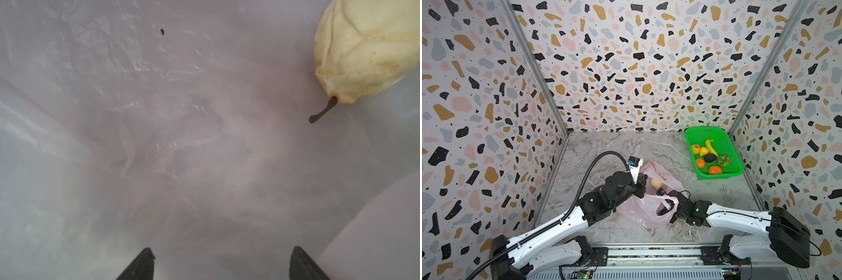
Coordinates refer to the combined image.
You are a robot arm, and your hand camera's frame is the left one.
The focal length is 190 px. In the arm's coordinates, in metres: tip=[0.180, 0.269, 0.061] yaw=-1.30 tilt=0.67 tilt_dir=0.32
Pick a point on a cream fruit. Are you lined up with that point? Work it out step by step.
Cream fruit: at (384, 36)
Spot straight below the gripper: (222, 235)
Offset right in the picture ≈ 0.084 m
Offset up in the picture ≈ 0.102 m
Picture right, in the arm's axes = (cos(yaw), sin(yaw)) = (cos(-1.30), sin(-1.30)) = (0.267, -0.964)
Picture up, in the arm's axes = (-sin(yaw), cos(yaw)) = (0.964, 0.267)
Move = offset right × picture right + offset up × picture up = 0.084 × (0.267, -0.964) + 0.102 × (0.964, 0.267) = (0.121, -0.054) m
Target = tip + move = (0.180, 0.269) + (0.121, -0.054) = (0.301, 0.215) m
Length of the move = √(0.121² + (-0.054)²) = 0.133 m
Lined up (within 0.02 m)? 0.133 ≥ 0.02, so no
